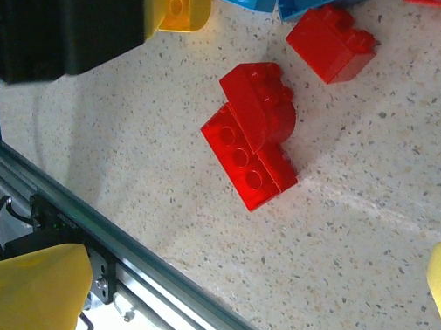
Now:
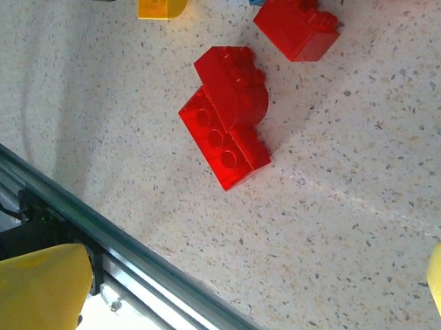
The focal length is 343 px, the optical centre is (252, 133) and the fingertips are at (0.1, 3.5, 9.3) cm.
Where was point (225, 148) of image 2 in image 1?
[250, 167]
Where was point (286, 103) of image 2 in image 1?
[315, 122]
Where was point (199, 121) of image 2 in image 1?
[222, 138]
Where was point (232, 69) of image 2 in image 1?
[261, 87]
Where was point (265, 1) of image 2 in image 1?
[300, 19]
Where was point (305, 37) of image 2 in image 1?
[341, 57]
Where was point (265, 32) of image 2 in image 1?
[299, 52]
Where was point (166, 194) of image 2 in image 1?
[183, 207]
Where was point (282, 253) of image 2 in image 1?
[307, 275]
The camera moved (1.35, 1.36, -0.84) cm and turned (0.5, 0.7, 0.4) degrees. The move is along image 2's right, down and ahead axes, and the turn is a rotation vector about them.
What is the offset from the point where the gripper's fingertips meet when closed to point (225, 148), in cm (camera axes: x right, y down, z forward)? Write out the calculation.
In image 1: (250, 167)
Lens distortion: small
With the camera's turn undone = (250, 167) rotated by (-0.5, -0.7, -0.4) degrees = (246, 170)
Disparity in y = 170 − 148 = 22 px
Pixels from centre = 170 − 133 = 37 px
Depth = (focal length × move down − pixels from centre × move ahead) / disparity = (343 × 1.36 − 37 × (-0.84)) / 22 = (466.48 − (-31.08)) / 22 = 497.56 / 22 = 22.6 cm
Right of the camera = (x − centre x) × depth / focal length = (225 − 252) × 22.6 / 343 = -1.8 cm
Down from the camera = (y − centre y) × depth / focal length = (148 − 133) × 22.6 / 343 = 1.0 cm
From the fingertips = (right, down, depth) − fingertips = (-1.8, 1.0, 22.6) − (0.1, 3.5, 9.3) = (-1.9, -2.5, 13.3) cm
Between the fingers? no
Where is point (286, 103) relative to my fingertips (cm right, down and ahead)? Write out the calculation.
In image 1: (315, 122)
Lens distortion: small
With the camera's turn undone = (315, 122) rotated by (-0.5, -0.7, -0.4) degrees = (311, 125)
Disparity in x = 311 − 286 = 25 px
Pixels from centre = 311 − 252 = 59 px
Depth = (focal length × move right − pixels from centre × move ahead) / disparity = (343 × 1.35 − 59 × (-0.84)) / 25 = (463.05 − (-49.56)) / 25 = 512.61 / 25 = 20.5 cm
Right of the camera = (x − centre x) × depth / focal length = (286 − 252) × 20.5 / 343 = 2.0 cm
Down from the camera = (y − centre y) × depth / focal length = (103 − 133) × 20.5 / 343 = -1.8 cm
From the fingertips = (right, down, depth) − fingertips = (2.0, -1.8, 20.5) − (0.1, 3.5, 9.3) = (1.9, -5.3, 11.2) cm
Between the fingers? no
